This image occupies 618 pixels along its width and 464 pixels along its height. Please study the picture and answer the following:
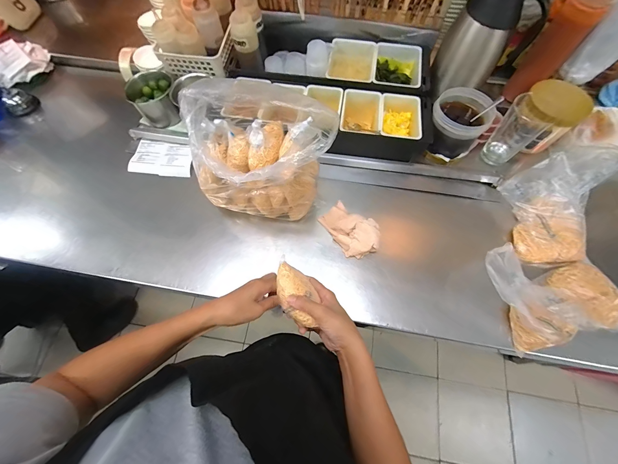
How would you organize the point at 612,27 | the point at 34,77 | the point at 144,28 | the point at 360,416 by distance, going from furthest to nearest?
the point at 34,77, the point at 144,28, the point at 612,27, the point at 360,416

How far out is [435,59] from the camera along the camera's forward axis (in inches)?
25.87

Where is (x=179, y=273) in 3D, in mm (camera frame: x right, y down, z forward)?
(-267, 86, 546)

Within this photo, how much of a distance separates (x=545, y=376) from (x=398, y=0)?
62.04 inches

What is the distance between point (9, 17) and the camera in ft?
2.581

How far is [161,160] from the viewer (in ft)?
2.131

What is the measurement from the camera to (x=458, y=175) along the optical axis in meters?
0.620

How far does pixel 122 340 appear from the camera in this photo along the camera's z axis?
0.351 m

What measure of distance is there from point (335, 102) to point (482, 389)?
1.354 meters

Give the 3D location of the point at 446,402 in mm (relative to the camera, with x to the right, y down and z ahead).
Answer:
(616, 763, 1188)

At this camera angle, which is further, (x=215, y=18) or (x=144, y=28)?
(x=144, y=28)

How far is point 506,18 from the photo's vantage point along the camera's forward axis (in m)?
0.522

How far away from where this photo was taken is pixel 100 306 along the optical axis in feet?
4.504

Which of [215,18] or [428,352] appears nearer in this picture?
[215,18]

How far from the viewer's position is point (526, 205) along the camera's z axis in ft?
1.870

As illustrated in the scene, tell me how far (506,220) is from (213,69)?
2.497ft

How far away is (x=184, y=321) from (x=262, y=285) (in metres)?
0.116

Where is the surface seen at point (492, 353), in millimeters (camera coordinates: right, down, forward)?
(839, 555, 1211)

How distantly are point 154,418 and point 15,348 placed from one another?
1967 millimetres

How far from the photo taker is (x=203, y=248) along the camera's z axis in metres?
0.577

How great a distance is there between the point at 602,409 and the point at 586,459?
0.793 ft

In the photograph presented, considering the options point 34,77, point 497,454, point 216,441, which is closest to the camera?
point 216,441
